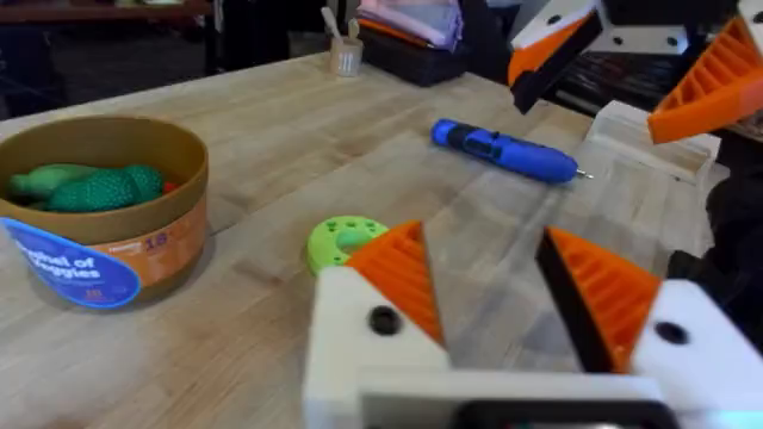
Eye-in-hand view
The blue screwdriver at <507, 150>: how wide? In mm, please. 48
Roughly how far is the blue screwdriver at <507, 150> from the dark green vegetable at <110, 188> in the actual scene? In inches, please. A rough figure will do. 19
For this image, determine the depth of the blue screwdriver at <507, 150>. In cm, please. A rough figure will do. 61
